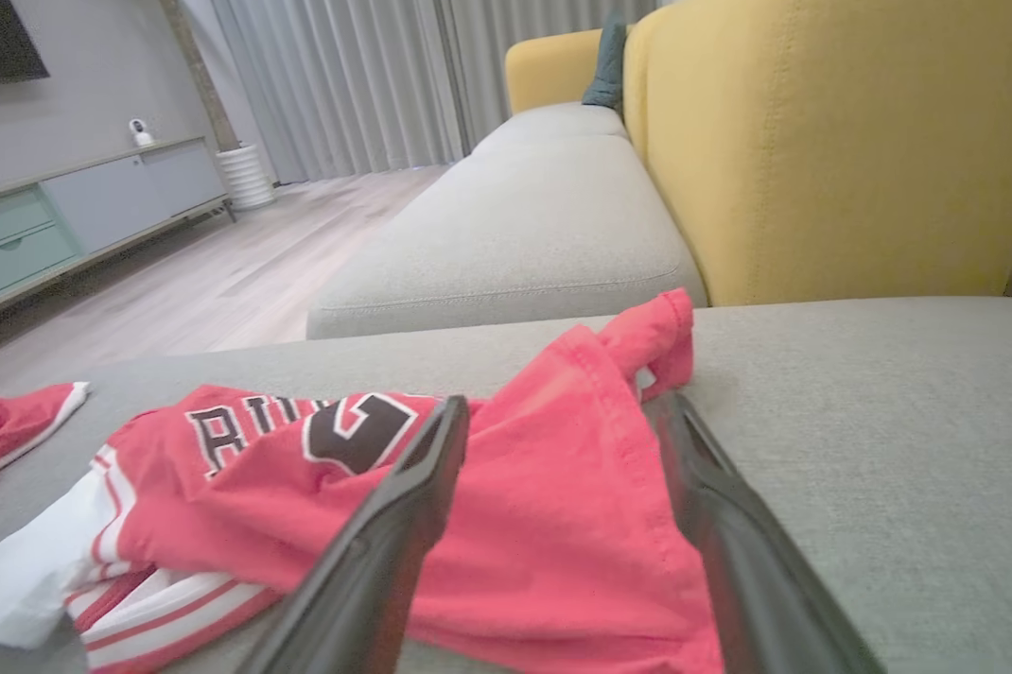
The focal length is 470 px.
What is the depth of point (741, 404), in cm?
29.1
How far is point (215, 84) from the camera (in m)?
3.00
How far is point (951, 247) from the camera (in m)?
0.47
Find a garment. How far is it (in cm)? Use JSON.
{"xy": [561, 587], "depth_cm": 18.6}
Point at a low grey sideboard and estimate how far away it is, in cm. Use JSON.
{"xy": [40, 226], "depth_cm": 176.0}
